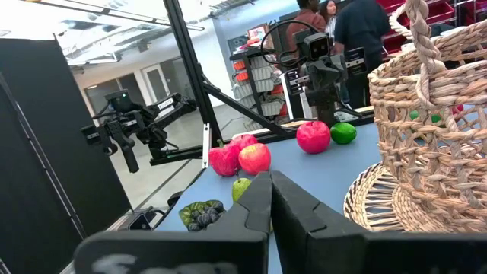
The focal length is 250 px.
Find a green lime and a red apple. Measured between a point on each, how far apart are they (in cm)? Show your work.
Green lime: pixel (344, 132), depth ≈ 57.3 cm
Red apple: pixel (313, 137), depth ≈ 55.0 cm
Gap across the image ≈ 7.9 cm
Depth gap = 57.3 - 55.0 = 2.3 cm
Distance = sqrt(gap across the image^2 + depth gap^2) = sqrt(7.9^2 + 2.3^2) = 8.2 cm
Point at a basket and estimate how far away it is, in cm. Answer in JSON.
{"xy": [434, 151], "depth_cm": 19.7}
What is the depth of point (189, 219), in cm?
40.6
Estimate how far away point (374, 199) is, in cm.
37.0
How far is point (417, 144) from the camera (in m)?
0.21
